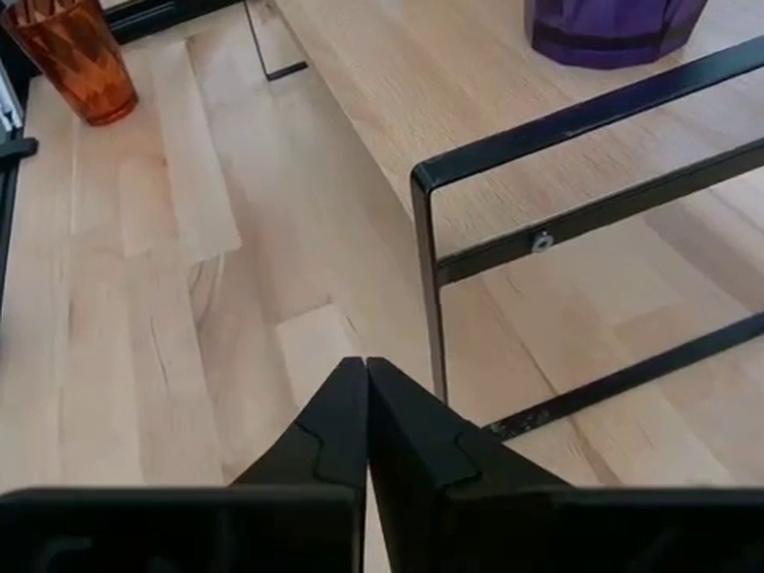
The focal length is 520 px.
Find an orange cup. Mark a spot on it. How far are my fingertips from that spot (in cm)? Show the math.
Where the fingertips would meet: pixel (376, 375), depth ≈ 10.9 cm
Orange cup: pixel (58, 28), depth ≈ 46.3 cm
Ahead = object depth − fingertip depth = 46.3 − 10.9 = 35.4 cm
Right of the fingertips ≈ -25.3 cm
Down from the fingertips ≈ -25.2 cm
Total distance = √(ahead² + right² + down²) = √(35.4² + (-25.3)² + (-25.2)²) = 50.3 cm
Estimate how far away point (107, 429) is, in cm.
32.1
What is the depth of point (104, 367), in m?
0.35
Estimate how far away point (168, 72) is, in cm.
57.8
